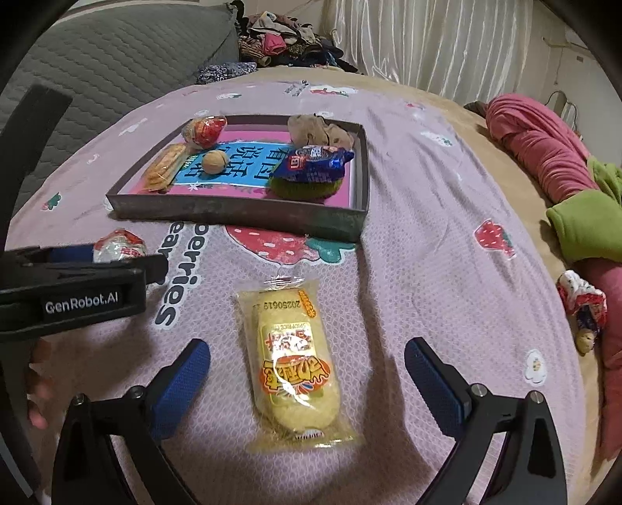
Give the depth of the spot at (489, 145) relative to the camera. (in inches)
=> I'd say 19.6 in.
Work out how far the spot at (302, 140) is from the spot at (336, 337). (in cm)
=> Roughly 24.6 cm.
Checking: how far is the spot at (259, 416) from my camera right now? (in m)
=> Close to 0.113 m.
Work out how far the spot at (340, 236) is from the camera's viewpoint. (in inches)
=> Maybe 8.3 in.
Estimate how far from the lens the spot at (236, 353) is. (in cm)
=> About 13.6 cm.
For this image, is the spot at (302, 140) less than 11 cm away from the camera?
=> No
